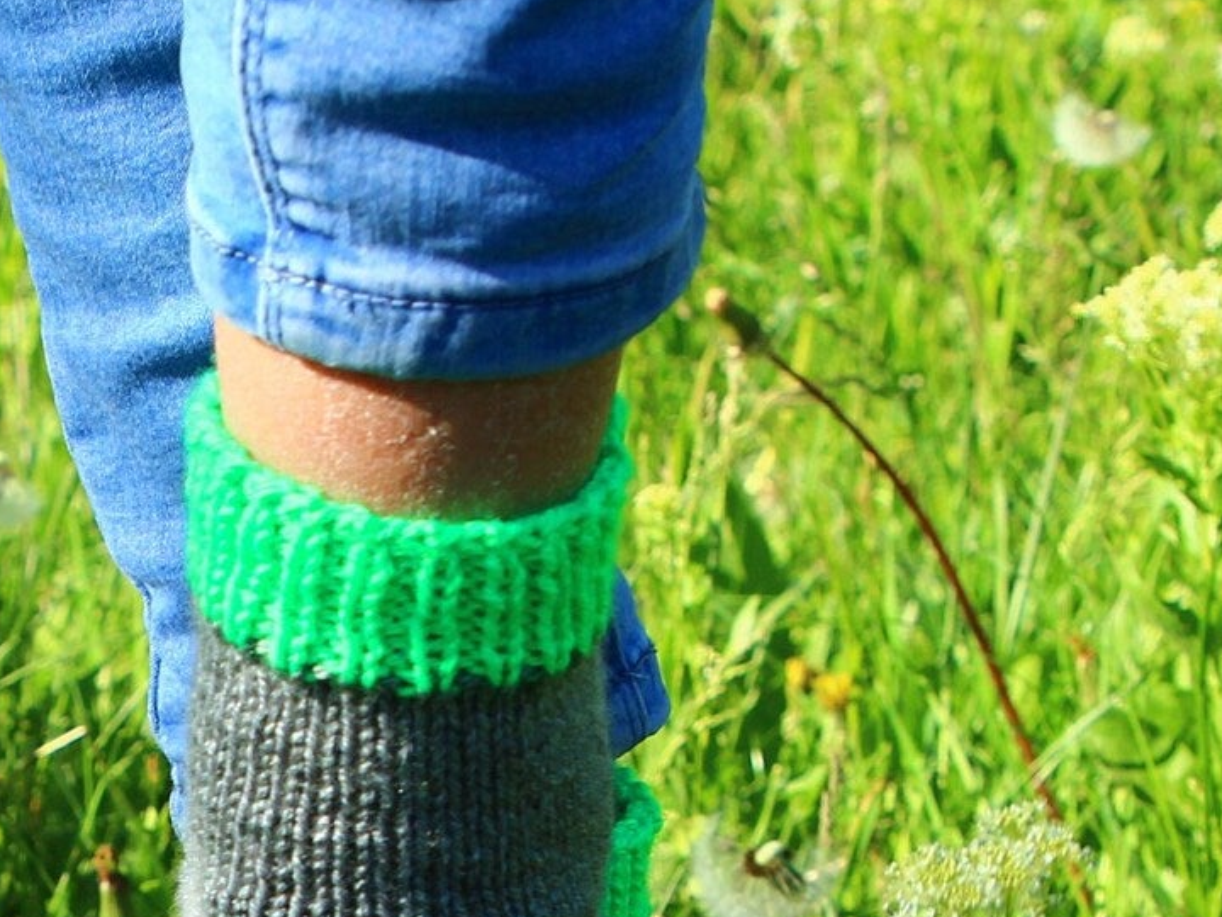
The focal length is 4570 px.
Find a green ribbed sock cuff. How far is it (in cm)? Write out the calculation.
Position in the image: (394, 576)
Edges: (190, 549), (610, 596)
Apparent size = √((610 - 190)² + (596 - 549)²) = 423 px
True size ≈ 8.6 cm
Distance = focal length · true size / apparent size = 4570 · 8.6 / 423 = 92.9 cm
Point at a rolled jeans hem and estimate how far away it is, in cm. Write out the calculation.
Position in the image: (438, 316)
Edges: (211, 306), (669, 306)
Apparent size = 669 - 211 = 458 px
True size ≈ 8.9 cm
Distance = focal length · true size / apparent size = 4570 · 8.9 / 458 = 88.8 cm
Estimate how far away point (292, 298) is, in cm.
89.0
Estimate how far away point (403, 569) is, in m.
0.92
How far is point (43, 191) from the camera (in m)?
1.12
